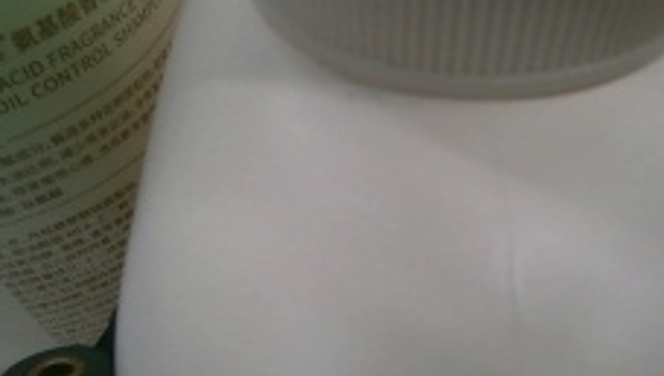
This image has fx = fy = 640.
| camera range to the spot at pixel x=385, y=153 | 0.06 metres |
| d(the spot at pixel x=65, y=144, the spot at pixel x=53, y=374) | 0.03 metres |
| viewer distance to the spot at pixel x=65, y=62 | 0.09 metres |
| measured depth of the spot at pixel x=94, y=91 | 0.09 metres |
| line length the spot at pixel x=377, y=123 to the spot at pixel x=94, y=91 | 0.05 metres |
| the spot at pixel x=65, y=144 z-depth | 0.10 metres |
